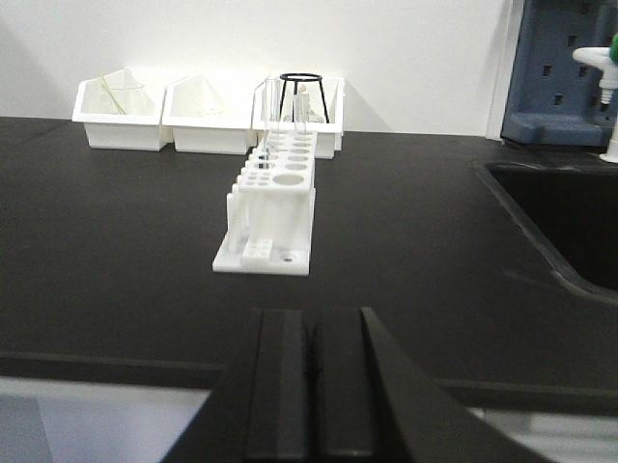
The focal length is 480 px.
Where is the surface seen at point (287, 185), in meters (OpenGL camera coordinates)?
(-0.021, 0.030, -0.483)

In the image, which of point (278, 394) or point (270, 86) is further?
point (270, 86)

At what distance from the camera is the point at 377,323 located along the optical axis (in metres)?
0.110

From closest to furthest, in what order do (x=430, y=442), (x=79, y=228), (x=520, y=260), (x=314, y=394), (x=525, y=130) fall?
(x=430, y=442) → (x=314, y=394) → (x=520, y=260) → (x=79, y=228) → (x=525, y=130)

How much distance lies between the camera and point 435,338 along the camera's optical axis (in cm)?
40.4

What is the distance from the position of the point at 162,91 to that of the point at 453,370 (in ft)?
2.260

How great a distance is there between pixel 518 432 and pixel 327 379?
376 millimetres

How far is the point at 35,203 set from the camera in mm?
639

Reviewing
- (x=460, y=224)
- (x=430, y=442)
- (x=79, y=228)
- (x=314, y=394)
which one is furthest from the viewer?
(x=460, y=224)

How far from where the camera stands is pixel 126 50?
39.70 inches

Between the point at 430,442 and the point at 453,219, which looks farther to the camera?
the point at 453,219

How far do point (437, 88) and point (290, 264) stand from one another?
66.6 centimetres

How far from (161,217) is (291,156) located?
193 millimetres

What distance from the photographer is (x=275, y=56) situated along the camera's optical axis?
99.4 centimetres

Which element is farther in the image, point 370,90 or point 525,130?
point 370,90

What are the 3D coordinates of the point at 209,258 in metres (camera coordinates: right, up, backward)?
(-0.107, -0.047, -0.514)

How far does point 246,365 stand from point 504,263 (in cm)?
48.5

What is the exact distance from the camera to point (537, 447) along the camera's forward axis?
39.9 cm

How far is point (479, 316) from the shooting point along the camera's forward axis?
43.4 cm

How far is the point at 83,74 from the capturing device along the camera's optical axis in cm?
103.3

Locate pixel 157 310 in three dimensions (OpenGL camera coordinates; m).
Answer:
(-0.135, -0.085, -0.430)

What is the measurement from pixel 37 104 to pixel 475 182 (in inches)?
36.87

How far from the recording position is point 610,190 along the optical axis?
0.819 meters
